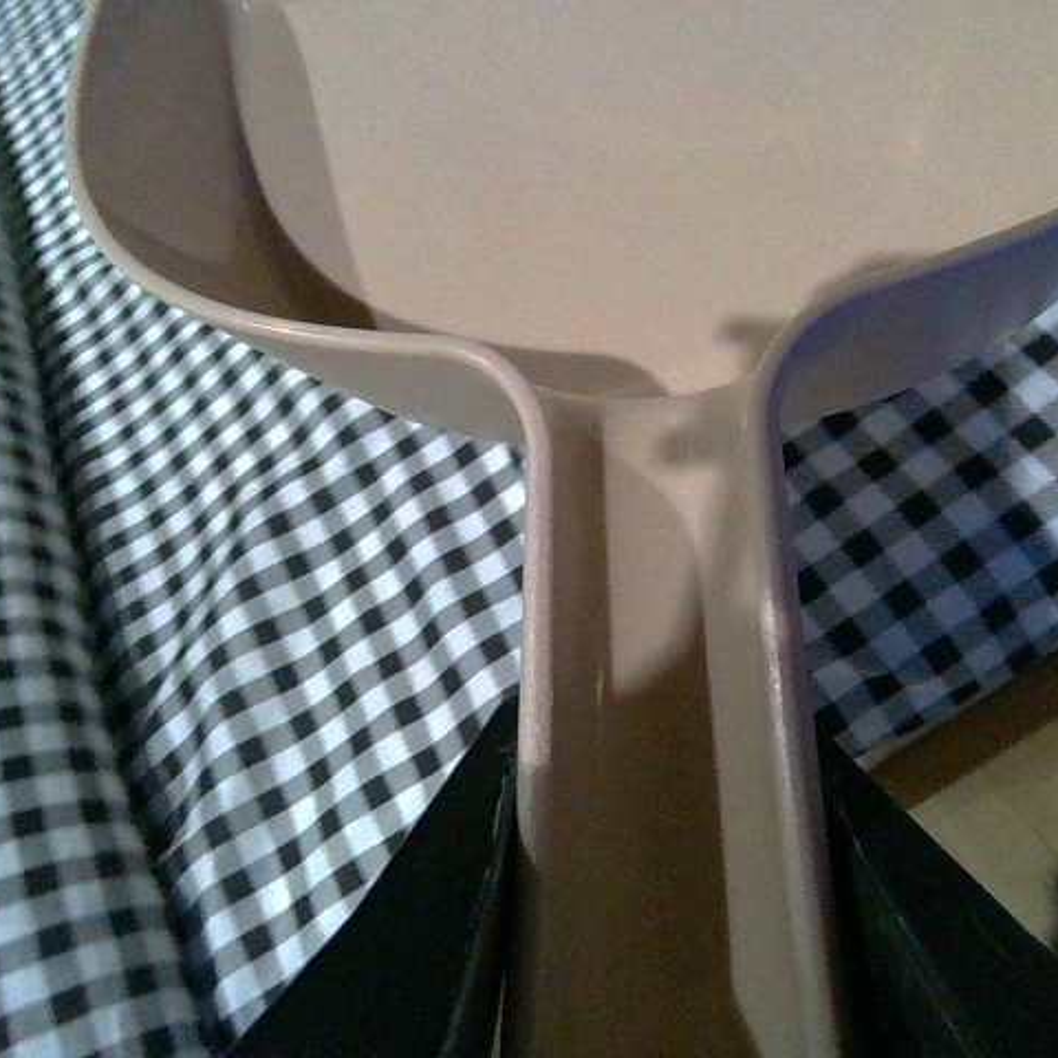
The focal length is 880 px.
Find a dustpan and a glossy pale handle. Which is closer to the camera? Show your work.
Dustpan: at (622, 241), depth ~ 18.0 cm
Glossy pale handle: at (671, 882), depth ~ 8.9 cm
Compare the depths: 8.9 < 18.0
Closer: glossy pale handle
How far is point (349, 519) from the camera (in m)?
0.35
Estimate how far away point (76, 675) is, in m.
0.34
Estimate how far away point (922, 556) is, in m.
0.27
